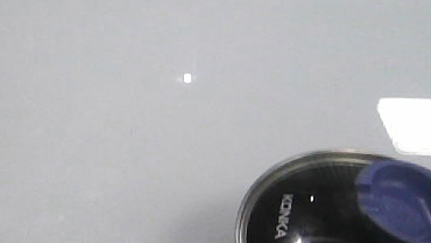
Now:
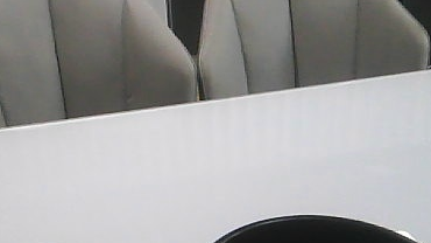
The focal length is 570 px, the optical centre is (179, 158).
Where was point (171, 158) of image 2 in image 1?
[238, 24]
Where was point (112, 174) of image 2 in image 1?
[172, 31]
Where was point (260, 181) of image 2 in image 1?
[328, 76]
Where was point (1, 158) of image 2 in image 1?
out of view
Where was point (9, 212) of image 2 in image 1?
[61, 54]
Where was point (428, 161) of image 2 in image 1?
out of view
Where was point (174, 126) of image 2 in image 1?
out of view
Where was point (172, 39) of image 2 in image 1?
out of view
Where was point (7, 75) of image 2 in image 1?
out of view
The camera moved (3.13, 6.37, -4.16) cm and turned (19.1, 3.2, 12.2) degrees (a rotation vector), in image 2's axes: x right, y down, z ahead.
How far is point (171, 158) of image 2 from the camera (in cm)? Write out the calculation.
In image 1: (238, 24)
Lens distortion: small
Without the rotation = (238, 24) rotated by (-19.1, -3.2, -12.2) degrees = (196, 210)
Disparity in y = 210 - 158 = 52 px
Pixels from centre = 210 - 158 = 52 px
Depth = (focal length * move down - pixels from centre * move ahead) / disparity = (570 * 6.37 - 52 * (-4.16)) / 52 = (3630.9 - (-216.32)) / 52 = 3847.22 / 52 = 74.0 cm
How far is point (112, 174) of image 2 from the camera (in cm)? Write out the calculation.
In image 1: (172, 31)
Lens distortion: small
Without the rotation = (172, 31) rotated by (-19.1, -3.2, -12.2) degrees = (134, 230)
Disparity in y = 230 - 174 = 56 px
Pixels from centre = 230 - 158 = 72 px
Depth = (focal length * move down - pixels from centre * move ahead) / disparity = (570 * 6.37 - 72 * (-4.16)) / 56 = (3630.9 - (-299.52)) / 56 = 3930.42 / 56 = 70.2 cm
